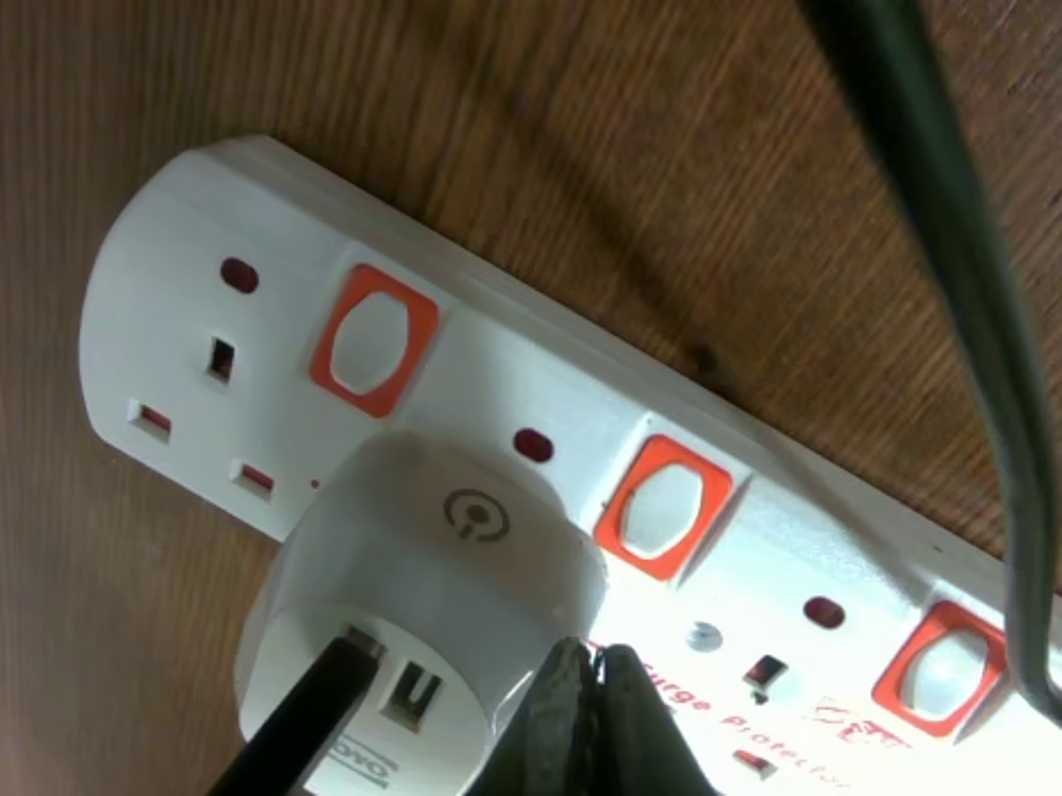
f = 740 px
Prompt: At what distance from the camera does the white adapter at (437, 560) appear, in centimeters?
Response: 9.6

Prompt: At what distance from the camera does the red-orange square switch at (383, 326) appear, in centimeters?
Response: 11.8

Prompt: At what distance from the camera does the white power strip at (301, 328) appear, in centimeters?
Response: 11.9

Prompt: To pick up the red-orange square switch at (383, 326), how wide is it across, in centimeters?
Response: 1.5

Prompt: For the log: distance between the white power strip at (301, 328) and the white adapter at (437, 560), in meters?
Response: 0.049

